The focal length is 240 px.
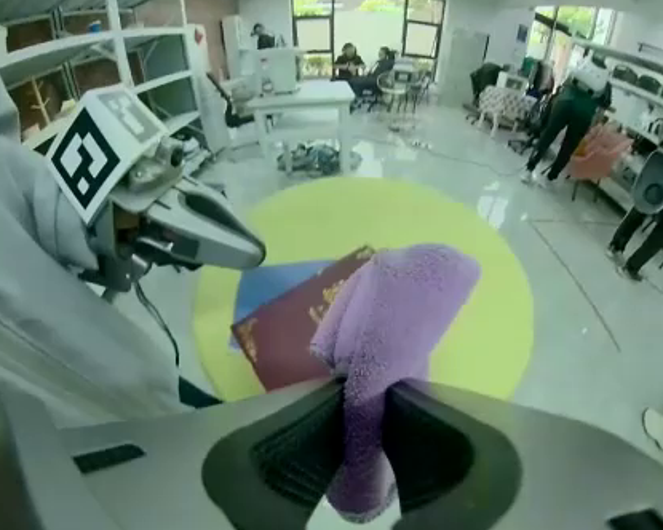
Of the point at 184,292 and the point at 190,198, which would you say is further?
the point at 184,292

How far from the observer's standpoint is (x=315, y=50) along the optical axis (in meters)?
4.241

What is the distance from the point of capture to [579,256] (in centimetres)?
137.5

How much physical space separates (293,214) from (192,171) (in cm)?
234.3

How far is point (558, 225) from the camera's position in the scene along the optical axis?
163.8 cm

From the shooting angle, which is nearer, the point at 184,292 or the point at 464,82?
the point at 184,292

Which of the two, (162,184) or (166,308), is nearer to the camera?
(162,184)

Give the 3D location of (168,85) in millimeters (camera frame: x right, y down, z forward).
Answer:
(-1852, -1917, 2051)

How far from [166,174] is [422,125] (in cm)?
435.8

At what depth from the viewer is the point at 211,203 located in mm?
222

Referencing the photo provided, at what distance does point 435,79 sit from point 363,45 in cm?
198.2

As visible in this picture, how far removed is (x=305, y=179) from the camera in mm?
2256

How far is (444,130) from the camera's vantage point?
3385 millimetres

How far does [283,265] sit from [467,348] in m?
0.327

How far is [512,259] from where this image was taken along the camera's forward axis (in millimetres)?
404

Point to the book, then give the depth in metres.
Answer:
[285,329], 0.292 metres

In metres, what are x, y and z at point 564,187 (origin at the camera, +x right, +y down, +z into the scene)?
(2.906, -0.984, 2.103)

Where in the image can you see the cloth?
[385, 308]

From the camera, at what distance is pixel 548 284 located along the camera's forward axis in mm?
1254
